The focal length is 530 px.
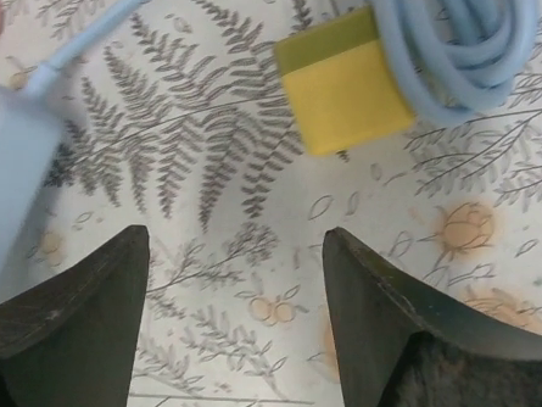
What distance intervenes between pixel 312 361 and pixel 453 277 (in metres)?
0.07

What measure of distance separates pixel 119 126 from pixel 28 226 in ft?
0.22

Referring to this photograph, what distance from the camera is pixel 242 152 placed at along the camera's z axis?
222 millimetres

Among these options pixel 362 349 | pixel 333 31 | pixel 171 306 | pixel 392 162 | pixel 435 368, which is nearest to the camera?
pixel 435 368

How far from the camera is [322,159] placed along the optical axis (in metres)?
0.21

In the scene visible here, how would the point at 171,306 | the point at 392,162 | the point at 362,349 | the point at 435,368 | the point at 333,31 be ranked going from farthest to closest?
1. the point at 171,306
2. the point at 392,162
3. the point at 333,31
4. the point at 362,349
5. the point at 435,368

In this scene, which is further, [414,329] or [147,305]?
[147,305]

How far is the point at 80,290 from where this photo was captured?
9.5cm

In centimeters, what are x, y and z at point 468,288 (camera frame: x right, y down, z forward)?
(7.4, 3.2, 20.5)

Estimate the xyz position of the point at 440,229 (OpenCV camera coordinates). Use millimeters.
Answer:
(64, 10, 206)

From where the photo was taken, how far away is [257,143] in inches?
8.67

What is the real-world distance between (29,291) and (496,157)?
0.17 m

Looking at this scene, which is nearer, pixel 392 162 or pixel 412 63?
pixel 412 63

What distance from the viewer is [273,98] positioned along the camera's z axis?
0.22 metres

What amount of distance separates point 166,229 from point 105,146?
0.05m

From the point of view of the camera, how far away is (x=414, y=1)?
0.18 metres

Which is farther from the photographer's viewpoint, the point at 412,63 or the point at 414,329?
the point at 412,63

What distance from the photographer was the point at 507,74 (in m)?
0.19

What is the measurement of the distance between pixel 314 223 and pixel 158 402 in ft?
0.35

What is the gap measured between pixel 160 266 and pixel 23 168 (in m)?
0.07

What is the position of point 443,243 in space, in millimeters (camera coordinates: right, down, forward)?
(66, 15, 206)

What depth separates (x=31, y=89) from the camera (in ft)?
0.76

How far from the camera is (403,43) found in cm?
18.0
